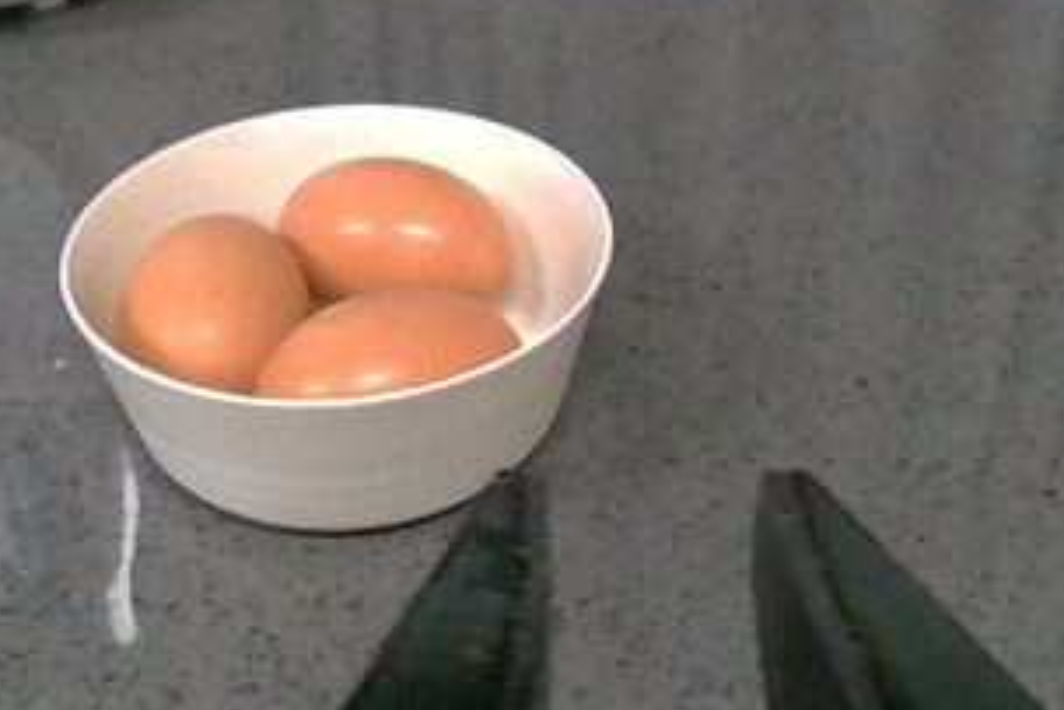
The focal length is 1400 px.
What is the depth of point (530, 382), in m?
0.28
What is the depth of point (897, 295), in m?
0.36
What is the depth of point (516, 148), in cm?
33.3
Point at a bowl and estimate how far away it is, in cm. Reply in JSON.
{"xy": [337, 466], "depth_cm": 26.5}
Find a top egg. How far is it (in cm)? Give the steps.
Position in the image: (376, 222)
Opposite edges: (281, 229), (505, 229)
Size in pixels = 505 - 281 = 224 px
Actual size ≈ 5.2 cm
Distance from the camera = focal length * actual size / size in pixels = 1400 * 5.2 / 224 = 32.5 cm
